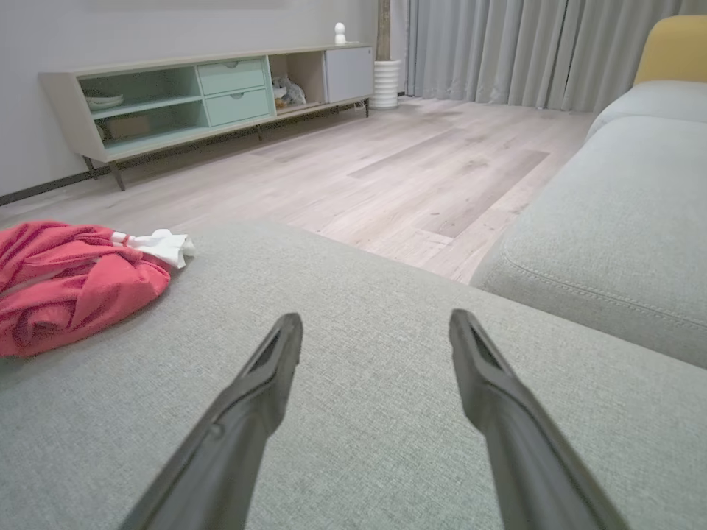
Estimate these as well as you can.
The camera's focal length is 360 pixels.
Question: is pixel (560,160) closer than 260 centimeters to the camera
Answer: yep

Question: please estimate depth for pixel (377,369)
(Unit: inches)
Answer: around 10.3 inches

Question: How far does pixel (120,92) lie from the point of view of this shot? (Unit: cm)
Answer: around 190.6 centimeters

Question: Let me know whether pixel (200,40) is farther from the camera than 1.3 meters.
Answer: yep

